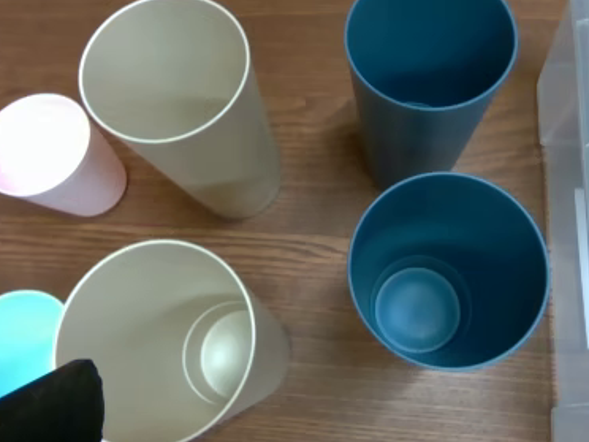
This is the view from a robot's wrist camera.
<question>Starting from the pale pinkish cup seen at 48,162, which way in the image do you go to reach the light blue cup seen at 2,354: up or down?</question>
<answer>down</answer>
<question>On which side of the light blue cup seen at 2,354 do the gripper's jaws appear in the photo, left or right?</question>
<answer>right</answer>
<question>The camera is staying still. Which way should the pale pinkish cup seen at 48,162 move so it's centred from side to side in the photo?</question>
<answer>right</answer>
